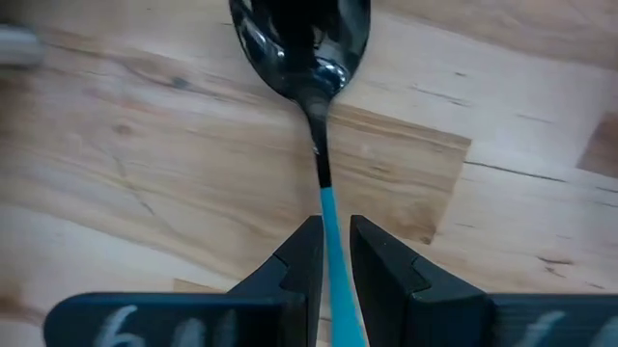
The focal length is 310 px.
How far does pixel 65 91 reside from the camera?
0.372 feet

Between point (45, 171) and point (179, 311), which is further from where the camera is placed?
point (45, 171)

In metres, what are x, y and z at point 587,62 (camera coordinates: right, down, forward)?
(0.091, -0.038, 0.102)

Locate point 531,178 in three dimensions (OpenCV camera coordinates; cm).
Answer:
(8.1, 0.1, 11.4)

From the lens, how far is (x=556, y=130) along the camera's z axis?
10.9 cm

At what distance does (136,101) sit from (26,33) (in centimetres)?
4.3

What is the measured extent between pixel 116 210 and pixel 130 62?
59 mm

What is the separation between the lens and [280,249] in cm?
7.8

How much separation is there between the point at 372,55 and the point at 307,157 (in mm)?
42

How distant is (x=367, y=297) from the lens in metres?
0.086

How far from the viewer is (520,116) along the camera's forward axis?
10.8 cm

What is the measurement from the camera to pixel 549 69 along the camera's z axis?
0.103 m

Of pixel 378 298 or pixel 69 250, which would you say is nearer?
pixel 378 298

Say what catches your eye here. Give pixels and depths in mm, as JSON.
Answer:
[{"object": "spoon", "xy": [319, 125], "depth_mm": 106}]

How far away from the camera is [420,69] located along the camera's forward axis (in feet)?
0.346

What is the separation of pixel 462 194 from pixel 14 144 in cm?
17.3

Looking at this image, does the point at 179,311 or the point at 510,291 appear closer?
the point at 179,311

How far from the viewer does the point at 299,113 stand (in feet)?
0.366
